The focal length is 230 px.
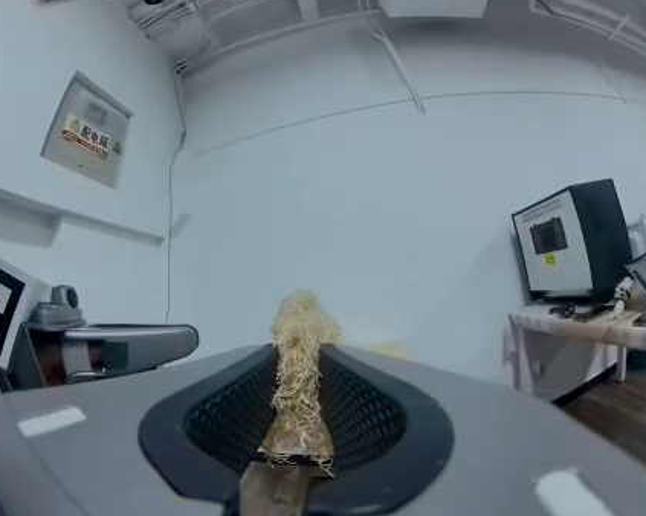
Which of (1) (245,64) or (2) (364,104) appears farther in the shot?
(1) (245,64)

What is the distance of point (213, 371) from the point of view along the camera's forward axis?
0.262ft

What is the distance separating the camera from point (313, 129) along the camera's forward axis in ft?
4.572

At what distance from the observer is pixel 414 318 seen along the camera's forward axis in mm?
1171

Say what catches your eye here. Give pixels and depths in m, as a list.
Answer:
- scrubber (300, 376): 0.104 m

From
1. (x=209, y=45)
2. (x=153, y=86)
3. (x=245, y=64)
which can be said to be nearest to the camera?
(x=153, y=86)

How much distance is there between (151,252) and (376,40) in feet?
7.879

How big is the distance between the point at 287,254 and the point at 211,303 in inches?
22.23

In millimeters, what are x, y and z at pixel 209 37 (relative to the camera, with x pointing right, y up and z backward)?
(-914, 1833, -1278)

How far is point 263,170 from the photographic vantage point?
139.3 cm

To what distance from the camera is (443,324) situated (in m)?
1.148

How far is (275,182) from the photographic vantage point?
4.495 ft

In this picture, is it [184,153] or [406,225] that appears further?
[184,153]

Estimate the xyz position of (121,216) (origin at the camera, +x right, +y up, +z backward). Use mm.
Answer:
(-1114, 209, -992)

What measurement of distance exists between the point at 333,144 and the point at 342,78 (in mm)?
621

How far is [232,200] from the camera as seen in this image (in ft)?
4.559

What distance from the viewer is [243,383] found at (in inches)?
3.22

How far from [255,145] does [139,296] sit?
48.10 inches
